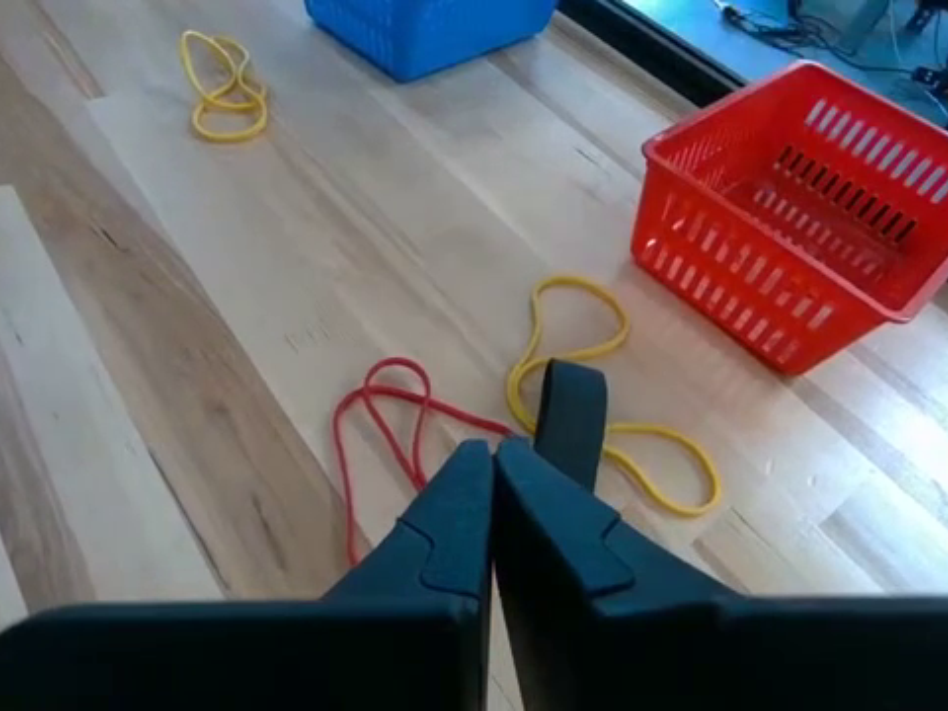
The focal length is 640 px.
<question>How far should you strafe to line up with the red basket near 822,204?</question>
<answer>right 7.6 inches</answer>
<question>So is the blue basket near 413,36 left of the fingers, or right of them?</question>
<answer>left</answer>
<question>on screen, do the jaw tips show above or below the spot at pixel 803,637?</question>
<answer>above</answer>
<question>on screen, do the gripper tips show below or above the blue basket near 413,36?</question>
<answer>below</answer>
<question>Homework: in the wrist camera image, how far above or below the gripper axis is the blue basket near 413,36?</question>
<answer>up 3.7 inches</answer>
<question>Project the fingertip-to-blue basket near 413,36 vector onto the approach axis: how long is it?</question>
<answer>10.7 inches</answer>
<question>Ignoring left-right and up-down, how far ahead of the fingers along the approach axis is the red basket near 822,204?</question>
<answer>9.9 inches</answer>
